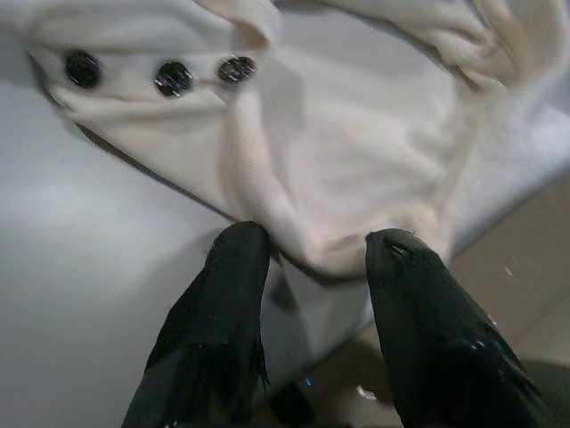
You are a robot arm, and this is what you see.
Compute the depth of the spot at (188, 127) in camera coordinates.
10.1 cm.
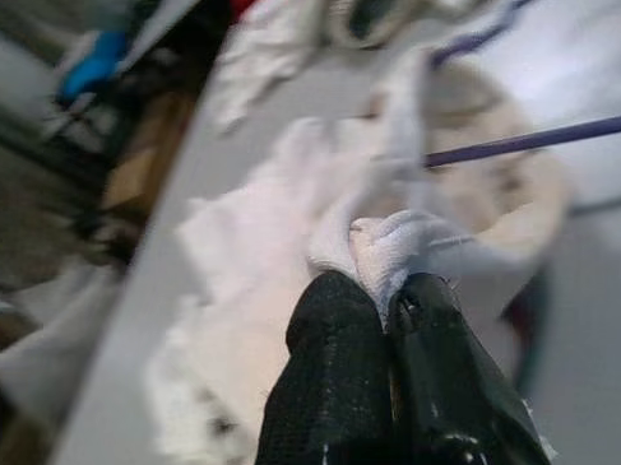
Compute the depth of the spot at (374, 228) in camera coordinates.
9.6 cm.
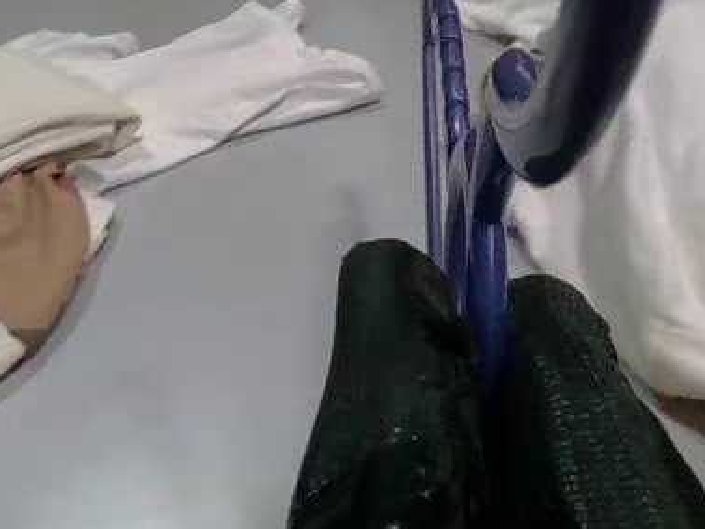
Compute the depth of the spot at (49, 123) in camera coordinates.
38.9 cm.
